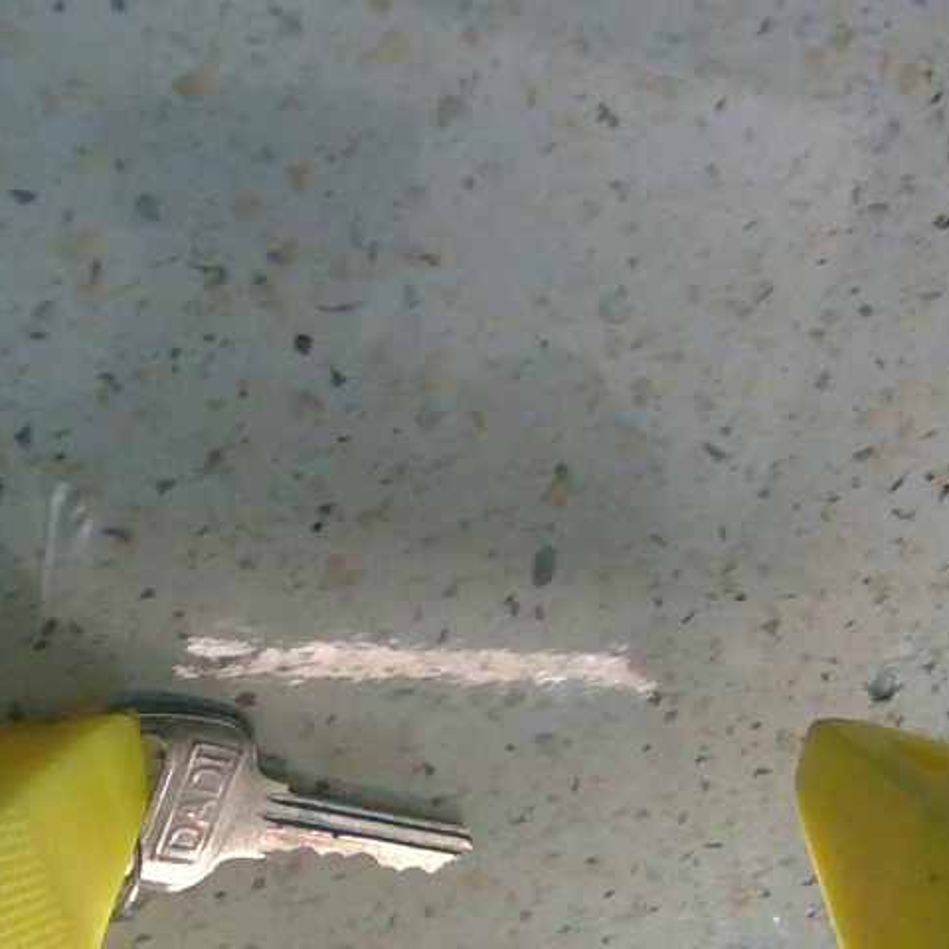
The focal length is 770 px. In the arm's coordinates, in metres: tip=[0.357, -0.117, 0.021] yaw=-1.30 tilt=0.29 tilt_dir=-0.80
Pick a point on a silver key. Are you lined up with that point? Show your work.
Silver key: pixel (289, 815)
Spot straight below the gripper: (446, 701)
Gap right in the image ~ -0.022 m
Gap up in the image ~ -0.015 m
Image right, in the arm's axes = (cos(yaw), sin(yaw)) = (cos(-1.30), sin(-1.30)) = (0.267, -0.964)
Image up, in the arm's axes = (-sin(yaw), cos(yaw)) = (0.964, 0.267)
Move = gap right * image right + gap up * image up = -0.022 * (0.267, -0.964) + (-0.015) * (0.964, 0.267) = (-0.020, 0.017) m
Goal = tip + move = (0.357, -0.117) + (-0.020, 0.017) = (0.337, -0.100) m
Distance to move = sqrt((-0.020)**2 + 0.017**2) = 0.026 m
Lined up (within 0.02 m)? 0.026 >= 0.02, so no
